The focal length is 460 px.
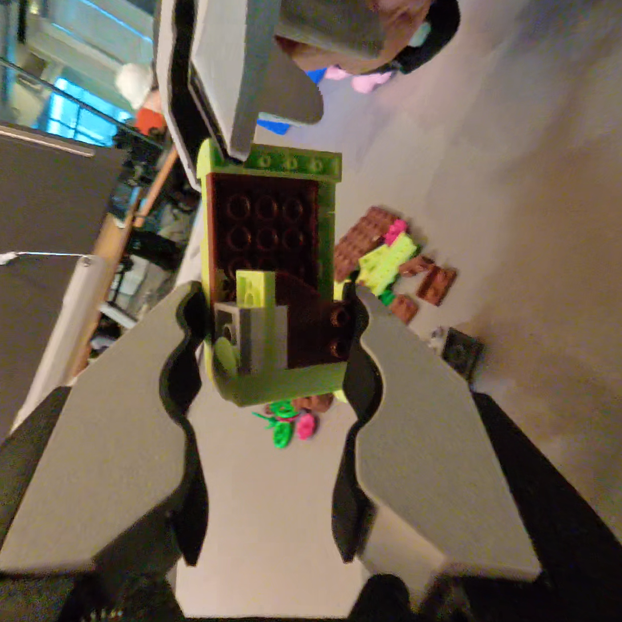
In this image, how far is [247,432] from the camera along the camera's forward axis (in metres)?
0.32

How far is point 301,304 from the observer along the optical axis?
0.393 feet

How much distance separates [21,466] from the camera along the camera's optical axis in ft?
0.23

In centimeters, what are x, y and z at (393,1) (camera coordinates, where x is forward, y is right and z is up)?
(17.3, 2.7, 10.8)

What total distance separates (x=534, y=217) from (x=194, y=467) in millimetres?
161

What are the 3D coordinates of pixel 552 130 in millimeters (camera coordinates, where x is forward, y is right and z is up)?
(194, 92, 69)

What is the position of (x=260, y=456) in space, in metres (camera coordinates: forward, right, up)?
(0.292, -0.035, -0.096)

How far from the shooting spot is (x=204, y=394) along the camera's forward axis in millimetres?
438

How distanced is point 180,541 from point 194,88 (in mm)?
105

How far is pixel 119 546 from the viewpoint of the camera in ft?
0.20

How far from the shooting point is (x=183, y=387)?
0.10 metres

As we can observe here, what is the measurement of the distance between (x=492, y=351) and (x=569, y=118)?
0.307ft

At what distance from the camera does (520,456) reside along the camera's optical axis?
82 mm

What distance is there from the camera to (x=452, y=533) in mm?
67

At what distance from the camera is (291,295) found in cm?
11.9
